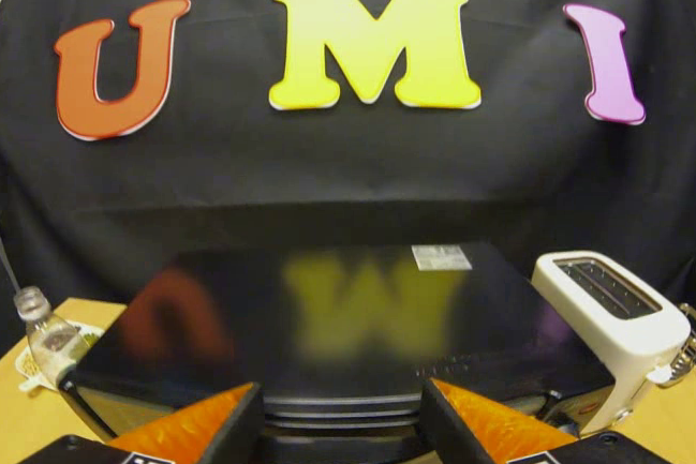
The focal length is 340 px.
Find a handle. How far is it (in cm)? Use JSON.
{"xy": [335, 448], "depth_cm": 13.1}
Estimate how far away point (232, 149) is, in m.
0.499
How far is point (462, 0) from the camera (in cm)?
42.0
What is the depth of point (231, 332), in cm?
18.6
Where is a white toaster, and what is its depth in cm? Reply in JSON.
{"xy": [615, 320], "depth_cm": 21.2}
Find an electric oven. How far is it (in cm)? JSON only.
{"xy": [329, 332], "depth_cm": 18.5}
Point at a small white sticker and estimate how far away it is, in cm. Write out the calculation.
Pixel: (441, 257)
Edges: (414, 258), (467, 258)
Size in the image = 467 - 414 = 53 px
Real size ≈ 4.4 cm
Depth = focal length * real size / size in the image = 340 * 4.4 / 53 = 28.2 cm
